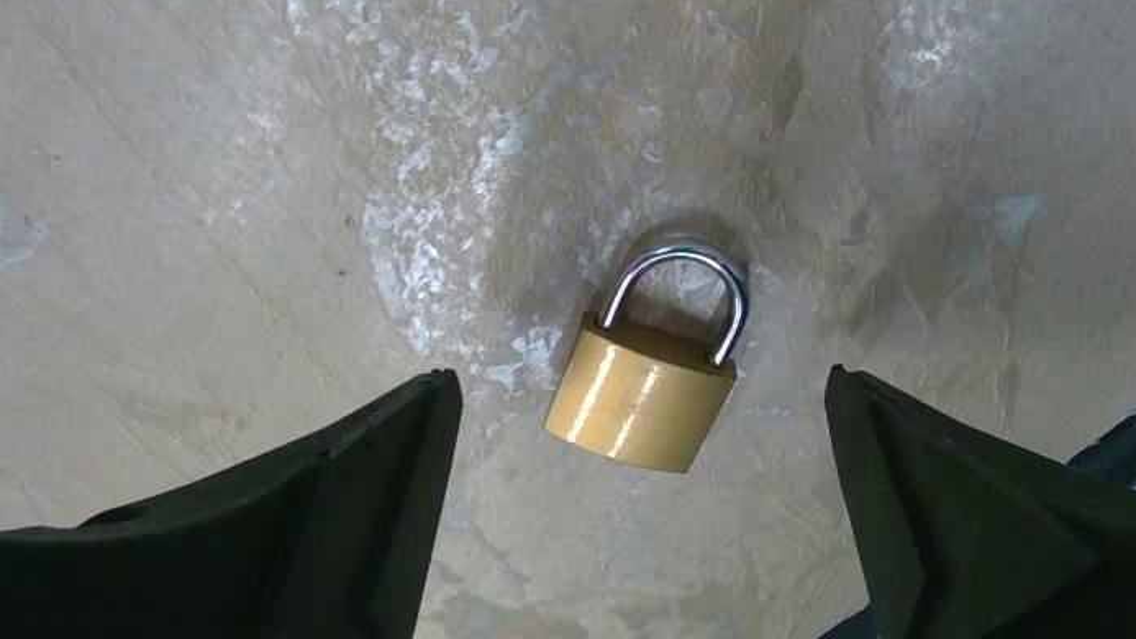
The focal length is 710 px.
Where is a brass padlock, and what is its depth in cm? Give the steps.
Pixel: (648, 380)
Edges: (582, 322), (734, 378)
Apparent span = sqrt((734 - 582)**2 + (378 - 322)**2) = 162 px
Physical span ~ 3.6 cm
Distance = focal length * physical span / apparent span = 710 * 3.6 / 162 = 15.8 cm
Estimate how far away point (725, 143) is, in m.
0.14
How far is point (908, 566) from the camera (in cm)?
10.4
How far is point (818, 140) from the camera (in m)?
0.14
